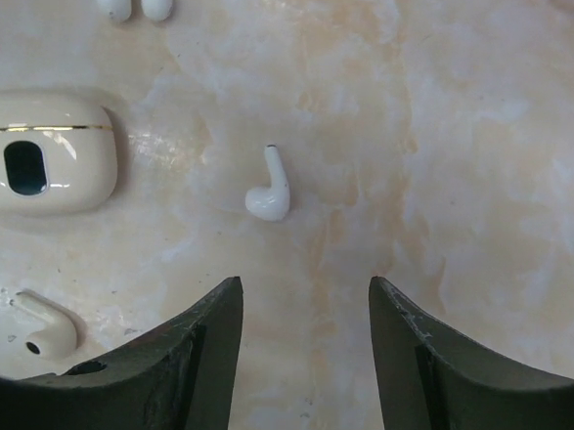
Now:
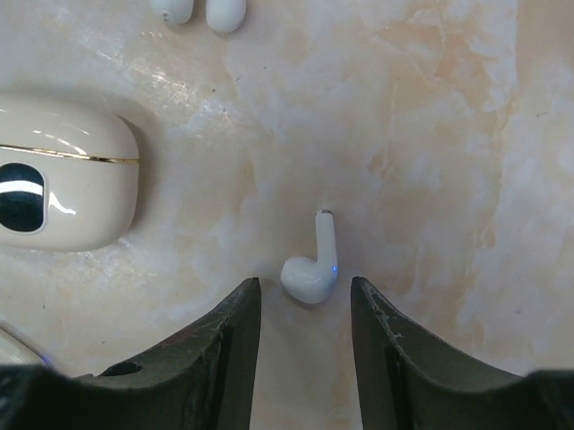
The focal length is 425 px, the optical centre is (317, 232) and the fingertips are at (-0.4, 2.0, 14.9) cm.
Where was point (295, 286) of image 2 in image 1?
[259, 210]
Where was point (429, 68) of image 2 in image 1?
[327, 19]
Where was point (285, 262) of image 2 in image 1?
[246, 193]
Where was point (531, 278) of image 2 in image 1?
[455, 172]
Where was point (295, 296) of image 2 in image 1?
[261, 217]
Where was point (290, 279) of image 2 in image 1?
[254, 205]
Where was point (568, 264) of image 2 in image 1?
[483, 154]
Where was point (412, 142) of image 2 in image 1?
[328, 79]
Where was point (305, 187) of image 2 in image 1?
[250, 130]
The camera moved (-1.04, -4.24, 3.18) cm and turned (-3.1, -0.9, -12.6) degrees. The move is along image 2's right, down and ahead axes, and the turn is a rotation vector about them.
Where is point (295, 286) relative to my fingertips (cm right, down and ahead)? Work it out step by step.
Match in image 1: (259, 210)
Lens distortion: small
With the camera's turn undone = (259, 210) rotated by (3.1, 0.9, 12.6) degrees = (274, 176)
Parallax in y = 176 - 286 = -110 px
Pixels from centre = 176 - 232 = -56 px
Depth = (focal length * move down - pixels from centre * move ahead) / parallax = (425 * (-4.24) - (-56) * 3.18) / (-110) = (-1802 - (-178.08)) / (-110) = -1623.92 / (-110) = 14.8 cm
Right of the camera = (x - centre x) * depth / focal length = (295 - 317) * 14.8 / 425 = -0.8 cm
Down from the camera = (y - centre y) * depth / focal length = (286 - 232) * 14.8 / 425 = 1.9 cm
From the fingertips = (right, down, depth) - fingertips = (-0.8, 1.9, 14.8) - (-0.4, 2.0, 14.9) = (-0.4, -0.1, -0.1) cm
Is that point where the fingertips would close? yes
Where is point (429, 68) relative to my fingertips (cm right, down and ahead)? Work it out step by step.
Match in image 1: (327, 19)
Lens distortion: small
With the camera's turn undone = (327, 19) rotated by (3.1, 0.9, 12.6) degrees = (384, -2)
Parallax in y = -2 - 68 = -70 px
Pixels from centre = -2 - 232 = -234 px
Depth = (focal length * move down - pixels from centre * move ahead) / parallax = (425 * (-4.24) - (-234) * 3.18) / (-70) = (-1802 - (-744.12)) / (-70) = -1057.88 / (-70) = 15.1 cm
Right of the camera = (x - centre x) * depth / focal length = (429 - 317) * 15.1 / 425 = 4.0 cm
Down from the camera = (y - centre y) * depth / focal length = (68 - 232) * 15.1 / 425 = -5.8 cm
From the fingertips = (right, down, depth) - fingertips = (4.0, -5.8, 15.1) - (-0.4, 2.0, 14.9) = (4.4, -7.8, 0.2) cm
Is that point where the fingertips would close? no
